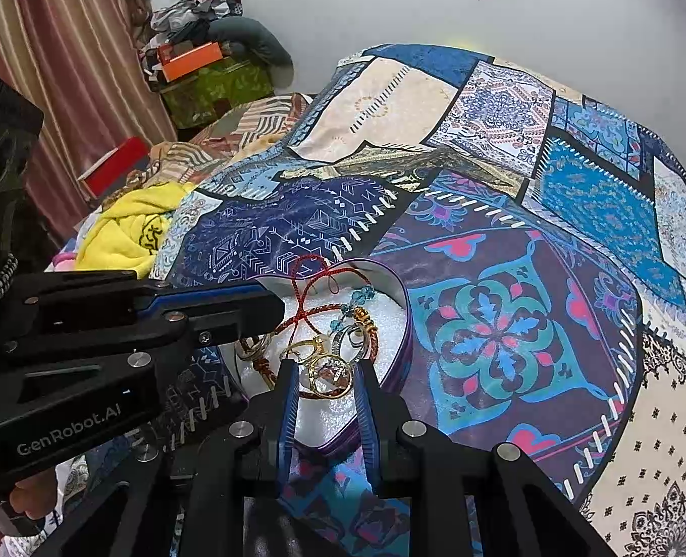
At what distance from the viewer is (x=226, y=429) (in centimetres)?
7.1

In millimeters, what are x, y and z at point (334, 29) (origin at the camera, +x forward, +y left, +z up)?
(1107, 14, 1160)

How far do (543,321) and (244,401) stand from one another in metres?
0.174

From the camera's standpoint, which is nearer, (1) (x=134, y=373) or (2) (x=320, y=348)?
(1) (x=134, y=373)

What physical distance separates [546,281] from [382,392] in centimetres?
13.7

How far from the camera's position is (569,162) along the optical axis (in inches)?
14.21

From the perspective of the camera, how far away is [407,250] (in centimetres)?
19.6

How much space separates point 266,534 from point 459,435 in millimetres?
107

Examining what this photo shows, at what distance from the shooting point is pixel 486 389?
0.466ft

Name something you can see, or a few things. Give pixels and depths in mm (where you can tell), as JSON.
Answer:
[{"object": "red cord bracelet", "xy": [316, 288]}, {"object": "patchwork bedspread", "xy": [508, 242], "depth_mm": 185}, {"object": "heart-shaped purple box", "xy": [402, 333], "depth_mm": 142}]

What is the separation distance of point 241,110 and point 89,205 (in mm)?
1025

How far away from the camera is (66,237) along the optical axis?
1.131 m

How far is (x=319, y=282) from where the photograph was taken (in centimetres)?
16.9

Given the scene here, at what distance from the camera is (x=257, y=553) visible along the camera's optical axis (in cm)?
9.9

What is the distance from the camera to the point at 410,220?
21.1 centimetres

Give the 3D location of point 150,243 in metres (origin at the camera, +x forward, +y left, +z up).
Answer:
(0.384, 0.274, 0.054)

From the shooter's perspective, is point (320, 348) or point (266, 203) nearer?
point (320, 348)

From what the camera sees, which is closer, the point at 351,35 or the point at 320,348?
the point at 320,348
